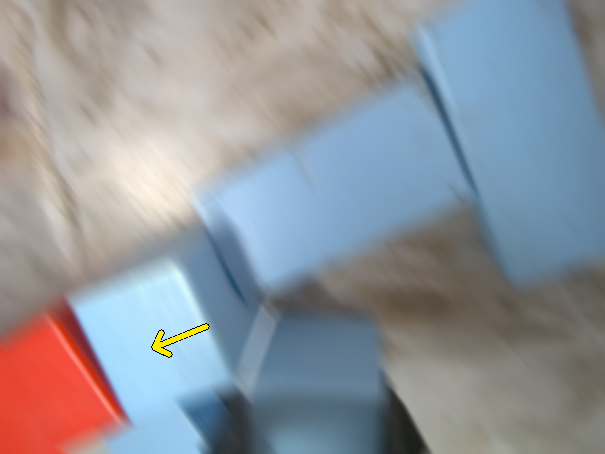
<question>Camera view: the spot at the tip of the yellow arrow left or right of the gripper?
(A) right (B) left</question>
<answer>(B) left</answer>
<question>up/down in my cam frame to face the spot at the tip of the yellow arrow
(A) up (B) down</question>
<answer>(A) up</answer>
